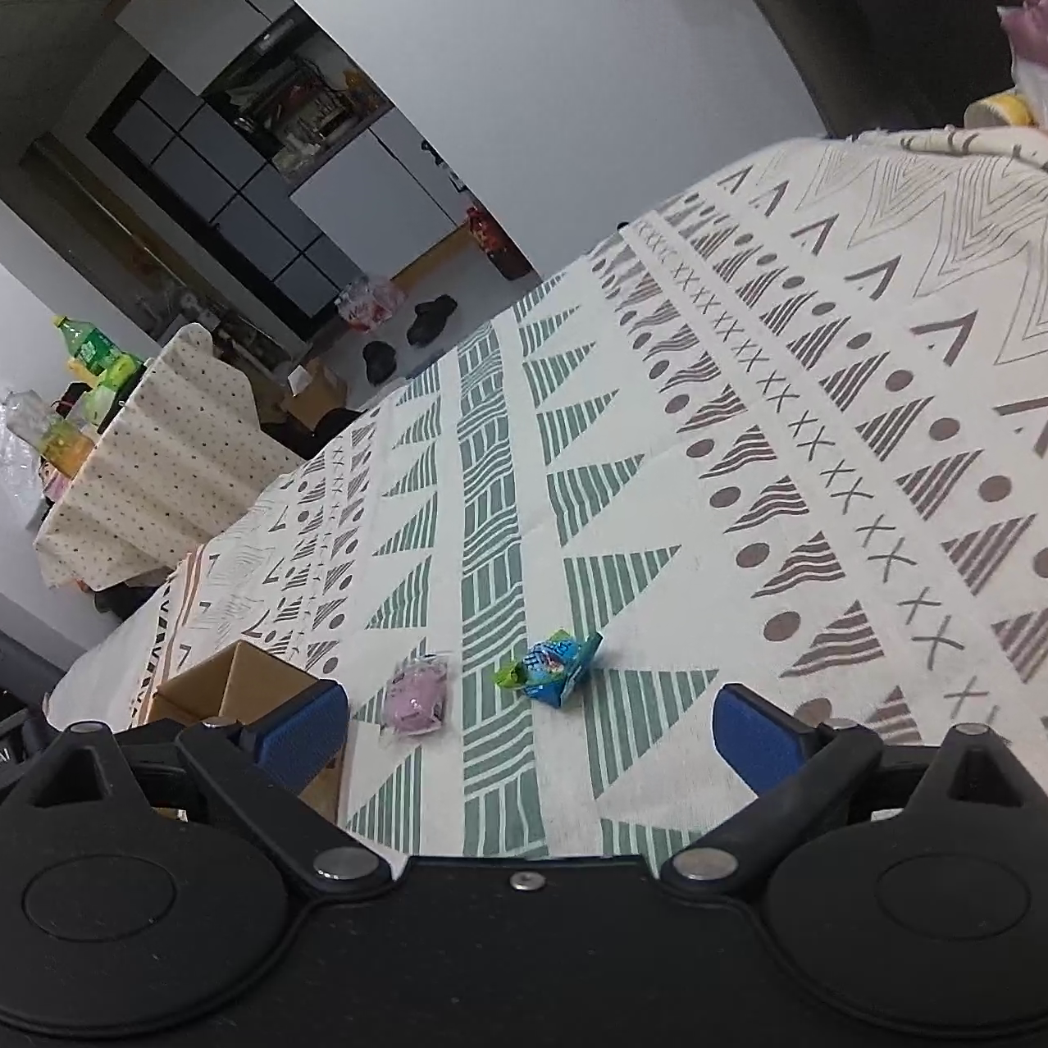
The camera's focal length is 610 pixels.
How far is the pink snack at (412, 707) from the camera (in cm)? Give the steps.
Actual size ≈ 5.1 cm
Opposite edges: (410, 737), (418, 656)
Apparent size = √((418 - 410)² + (737 - 656)²) = 81 px
Distance = focal length × actual size / apparent size = 610 × 5.1 / 81 = 38.4 cm
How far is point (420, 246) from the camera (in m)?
2.58
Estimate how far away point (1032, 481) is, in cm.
20.3
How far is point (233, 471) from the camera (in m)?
1.06
